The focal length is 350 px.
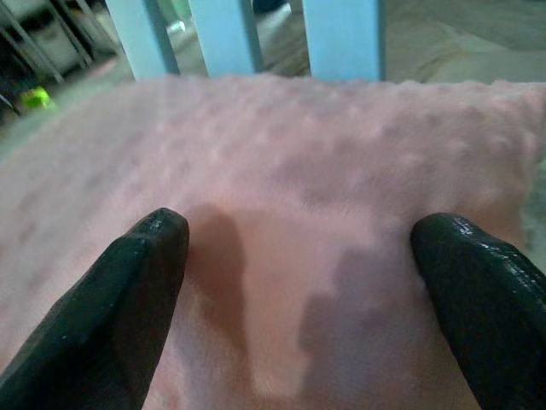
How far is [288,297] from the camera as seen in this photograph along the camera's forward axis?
9.3 cm

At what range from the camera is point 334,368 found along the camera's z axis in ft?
0.277

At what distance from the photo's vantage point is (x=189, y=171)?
0.449ft

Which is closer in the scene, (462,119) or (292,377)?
(292,377)

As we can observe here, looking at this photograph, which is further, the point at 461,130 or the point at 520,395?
the point at 461,130

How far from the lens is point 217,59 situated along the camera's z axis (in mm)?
269

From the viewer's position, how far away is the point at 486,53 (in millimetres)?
836

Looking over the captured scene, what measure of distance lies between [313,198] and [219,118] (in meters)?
0.073

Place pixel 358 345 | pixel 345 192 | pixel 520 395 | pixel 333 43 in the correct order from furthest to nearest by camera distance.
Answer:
pixel 333 43 → pixel 345 192 → pixel 358 345 → pixel 520 395

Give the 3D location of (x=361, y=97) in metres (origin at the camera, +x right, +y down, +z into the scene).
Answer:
(0.041, -0.049, 0.159)

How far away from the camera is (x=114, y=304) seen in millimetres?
61

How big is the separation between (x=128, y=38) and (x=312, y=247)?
0.279 meters

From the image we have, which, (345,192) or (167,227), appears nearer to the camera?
(167,227)

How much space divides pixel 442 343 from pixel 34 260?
13.4 centimetres

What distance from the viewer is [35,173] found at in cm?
16.8

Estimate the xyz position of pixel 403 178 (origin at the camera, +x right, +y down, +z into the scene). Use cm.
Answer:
(4.2, -0.9, 11.2)

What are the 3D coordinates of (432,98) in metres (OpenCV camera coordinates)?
(0.068, -0.046, 0.148)

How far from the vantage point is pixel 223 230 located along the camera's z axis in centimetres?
11.4

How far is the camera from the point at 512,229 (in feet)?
0.340

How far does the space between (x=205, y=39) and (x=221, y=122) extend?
13.6 centimetres

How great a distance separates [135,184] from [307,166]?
70mm

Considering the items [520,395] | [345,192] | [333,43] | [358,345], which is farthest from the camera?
[333,43]

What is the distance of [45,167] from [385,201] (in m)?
0.161
